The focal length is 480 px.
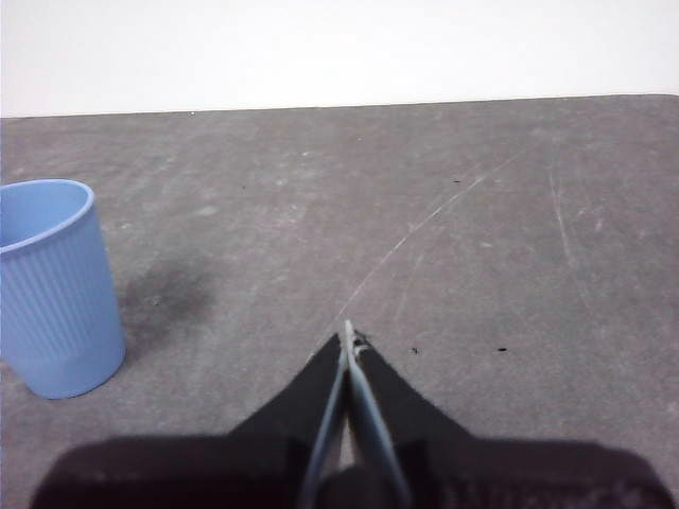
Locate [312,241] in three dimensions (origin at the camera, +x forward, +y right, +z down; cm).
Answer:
(40.4, -3.0, -1.0)

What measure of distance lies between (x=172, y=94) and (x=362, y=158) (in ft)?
1.14

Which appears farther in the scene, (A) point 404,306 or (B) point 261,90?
(B) point 261,90

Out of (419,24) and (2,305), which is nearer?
(2,305)

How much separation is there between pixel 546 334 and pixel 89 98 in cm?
72.3

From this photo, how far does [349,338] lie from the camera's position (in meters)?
0.12

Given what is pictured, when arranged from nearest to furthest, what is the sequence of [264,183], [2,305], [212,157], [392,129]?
[2,305], [264,183], [212,157], [392,129]

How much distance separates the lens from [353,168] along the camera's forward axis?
52.5 centimetres

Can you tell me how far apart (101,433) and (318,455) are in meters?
0.22

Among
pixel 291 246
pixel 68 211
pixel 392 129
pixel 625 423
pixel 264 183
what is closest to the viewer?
pixel 625 423

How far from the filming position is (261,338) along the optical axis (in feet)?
1.01

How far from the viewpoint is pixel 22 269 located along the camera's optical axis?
0.709ft

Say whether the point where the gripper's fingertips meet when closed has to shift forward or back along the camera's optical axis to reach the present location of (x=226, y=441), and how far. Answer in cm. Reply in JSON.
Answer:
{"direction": "back", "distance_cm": 7.7}

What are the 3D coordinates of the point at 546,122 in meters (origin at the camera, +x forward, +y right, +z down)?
(0.613, 0.254, -0.167)

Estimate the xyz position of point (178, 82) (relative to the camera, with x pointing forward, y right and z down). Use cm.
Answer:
(70.4, -24.8, -25.1)

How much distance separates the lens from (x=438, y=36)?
65.6cm

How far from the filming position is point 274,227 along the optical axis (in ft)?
1.40

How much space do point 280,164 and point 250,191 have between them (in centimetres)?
7.0

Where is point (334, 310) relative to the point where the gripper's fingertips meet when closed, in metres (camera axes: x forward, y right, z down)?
(0.195, -0.009, 0.014)

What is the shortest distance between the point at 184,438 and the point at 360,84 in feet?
2.27

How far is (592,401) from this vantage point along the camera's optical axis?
0.25 m

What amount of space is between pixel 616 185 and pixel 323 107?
421 millimetres

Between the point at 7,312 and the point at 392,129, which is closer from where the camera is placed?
the point at 7,312

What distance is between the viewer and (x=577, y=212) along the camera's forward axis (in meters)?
0.42

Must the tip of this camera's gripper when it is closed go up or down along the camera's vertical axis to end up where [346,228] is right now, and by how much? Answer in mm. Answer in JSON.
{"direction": "up", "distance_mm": 47}

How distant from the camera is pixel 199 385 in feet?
0.92

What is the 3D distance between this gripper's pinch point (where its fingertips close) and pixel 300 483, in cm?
6.6
